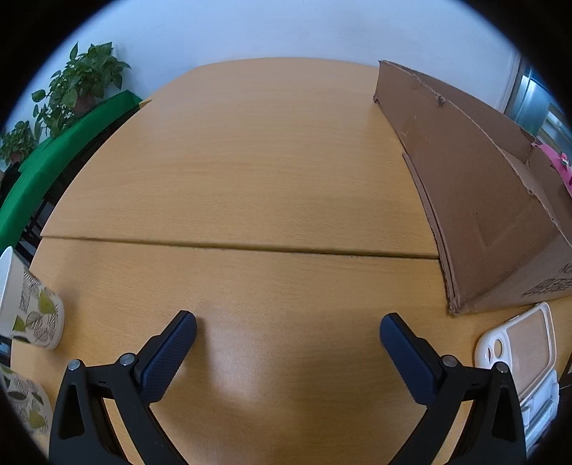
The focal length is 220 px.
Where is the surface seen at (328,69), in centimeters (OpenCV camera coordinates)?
(10.1, -43.9, 40.3)

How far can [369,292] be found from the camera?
0.115m

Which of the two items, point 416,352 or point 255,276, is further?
point 255,276

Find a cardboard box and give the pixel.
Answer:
(476, 200)

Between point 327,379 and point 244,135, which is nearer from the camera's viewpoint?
point 327,379

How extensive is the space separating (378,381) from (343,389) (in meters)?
0.019

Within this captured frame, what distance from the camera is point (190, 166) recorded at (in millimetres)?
177

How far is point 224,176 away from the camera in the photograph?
6.54 inches

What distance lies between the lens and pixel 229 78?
1.175ft

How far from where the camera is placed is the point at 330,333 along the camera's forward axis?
0.343ft

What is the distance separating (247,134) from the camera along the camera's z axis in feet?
0.665

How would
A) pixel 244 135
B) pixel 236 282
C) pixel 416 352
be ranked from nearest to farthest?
pixel 416 352 → pixel 236 282 → pixel 244 135

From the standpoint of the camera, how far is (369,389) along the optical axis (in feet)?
0.286

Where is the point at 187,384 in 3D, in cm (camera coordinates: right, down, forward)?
(-5.1, 7.0, 8.9)

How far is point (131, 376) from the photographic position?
5.2cm

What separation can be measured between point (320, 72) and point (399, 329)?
0.528 m

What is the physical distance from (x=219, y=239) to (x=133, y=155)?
0.627ft

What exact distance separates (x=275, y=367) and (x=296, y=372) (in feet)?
0.035
